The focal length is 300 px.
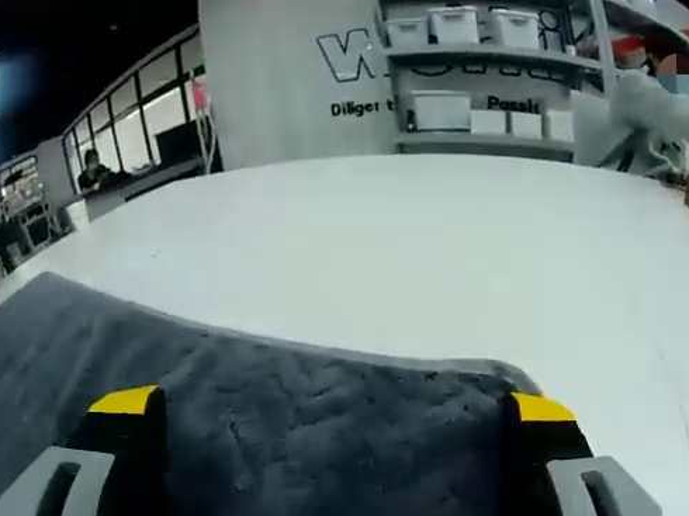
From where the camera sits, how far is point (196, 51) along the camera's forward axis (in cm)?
278.9

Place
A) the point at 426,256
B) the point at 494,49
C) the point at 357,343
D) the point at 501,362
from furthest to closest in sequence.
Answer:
the point at 494,49
the point at 426,256
the point at 357,343
the point at 501,362

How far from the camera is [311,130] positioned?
2.42 meters

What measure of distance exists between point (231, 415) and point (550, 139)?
2084mm

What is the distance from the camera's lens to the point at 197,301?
22.2 cm

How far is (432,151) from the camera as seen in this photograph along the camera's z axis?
2.14m

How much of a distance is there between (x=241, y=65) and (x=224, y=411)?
289.6 cm

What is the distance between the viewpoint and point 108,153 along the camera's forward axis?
4023 mm

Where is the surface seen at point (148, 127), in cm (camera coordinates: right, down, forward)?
(-299.2, -205.9, 354.4)

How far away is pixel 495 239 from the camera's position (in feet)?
0.85

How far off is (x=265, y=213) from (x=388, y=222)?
0.19m

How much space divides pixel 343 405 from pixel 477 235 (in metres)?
0.22

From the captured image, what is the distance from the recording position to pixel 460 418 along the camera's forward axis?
0.308 feet

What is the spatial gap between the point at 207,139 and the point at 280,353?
113.48 inches

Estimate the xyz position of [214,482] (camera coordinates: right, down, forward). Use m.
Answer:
(-0.050, 0.090, 0.085)

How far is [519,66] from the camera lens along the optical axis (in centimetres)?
164.1

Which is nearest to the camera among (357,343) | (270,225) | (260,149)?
(357,343)

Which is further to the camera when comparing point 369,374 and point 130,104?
point 130,104

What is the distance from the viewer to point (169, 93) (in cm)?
317.8

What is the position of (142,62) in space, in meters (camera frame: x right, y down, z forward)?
(-2.960, -2.990, 2.967)

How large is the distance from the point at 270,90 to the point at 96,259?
244.6 centimetres

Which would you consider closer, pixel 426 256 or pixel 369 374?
pixel 369 374

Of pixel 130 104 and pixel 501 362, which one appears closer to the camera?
pixel 501 362
